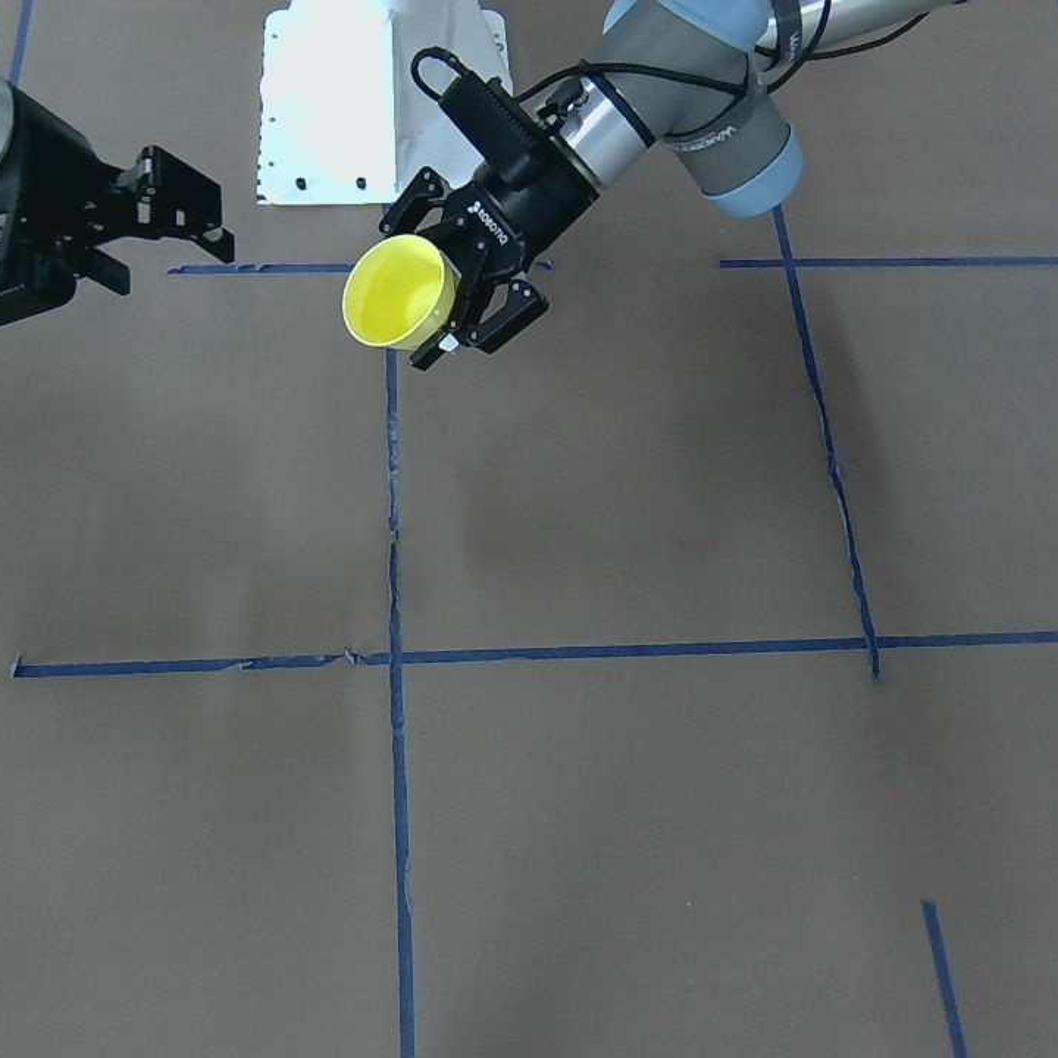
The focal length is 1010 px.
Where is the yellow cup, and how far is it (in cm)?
(393, 278), 76.3 cm
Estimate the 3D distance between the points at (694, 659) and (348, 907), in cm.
34.0
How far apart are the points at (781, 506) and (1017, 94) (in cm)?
61.3
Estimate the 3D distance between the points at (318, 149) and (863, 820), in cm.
81.0
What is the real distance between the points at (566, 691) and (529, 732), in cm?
4.5
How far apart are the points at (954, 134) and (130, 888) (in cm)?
110.8
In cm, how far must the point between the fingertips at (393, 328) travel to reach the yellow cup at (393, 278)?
4.0
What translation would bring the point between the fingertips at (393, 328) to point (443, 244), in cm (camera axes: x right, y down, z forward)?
3.8, -5.6, -2.3
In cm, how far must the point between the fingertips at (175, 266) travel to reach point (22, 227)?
14.0
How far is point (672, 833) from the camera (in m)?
0.79
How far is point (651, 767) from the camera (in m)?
0.81
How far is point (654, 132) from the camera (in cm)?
68.1
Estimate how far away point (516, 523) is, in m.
0.89
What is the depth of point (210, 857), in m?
0.76
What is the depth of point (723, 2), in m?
0.64
